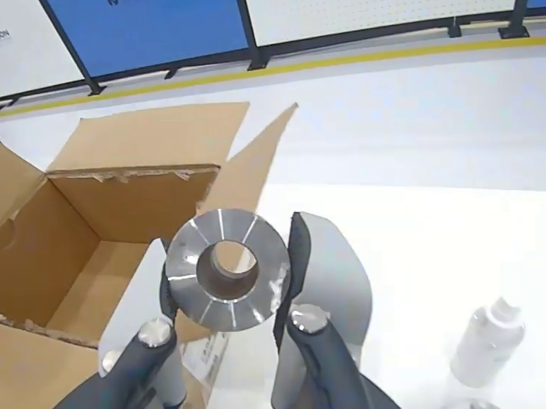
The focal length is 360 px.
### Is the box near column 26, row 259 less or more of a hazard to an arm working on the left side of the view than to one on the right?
more

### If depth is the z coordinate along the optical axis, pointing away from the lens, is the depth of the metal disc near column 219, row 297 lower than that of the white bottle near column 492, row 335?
yes

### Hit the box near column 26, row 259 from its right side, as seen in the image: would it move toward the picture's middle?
no

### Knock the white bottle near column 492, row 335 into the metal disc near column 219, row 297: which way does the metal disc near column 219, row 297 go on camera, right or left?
left

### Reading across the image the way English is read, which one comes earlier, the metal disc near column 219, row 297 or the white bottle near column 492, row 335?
the metal disc

